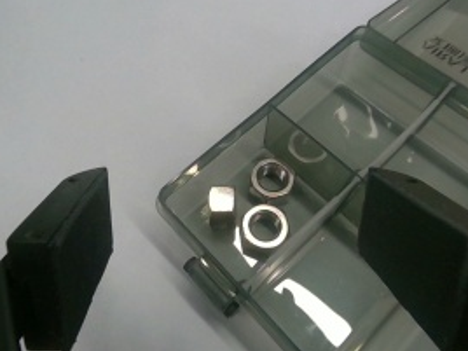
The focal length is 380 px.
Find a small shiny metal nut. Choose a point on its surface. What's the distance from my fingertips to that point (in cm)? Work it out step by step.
Where the fingertips would meet: pixel (230, 198), depth ≈ 11.2 cm
Small shiny metal nut: pixel (264, 215), depth ≈ 17.8 cm
Ahead = object depth - fingertip depth = 17.8 - 11.2 = 6.6 cm
Right of the fingertips ≈ 2.1 cm
Down from the fingertips ≈ 1.2 cm
Distance = √(ahead² + right² + down²) = √(6.6² + 2.1² + 1.2²) = 7.0 cm
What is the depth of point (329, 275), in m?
0.172
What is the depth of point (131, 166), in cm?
20.2
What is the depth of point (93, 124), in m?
0.215
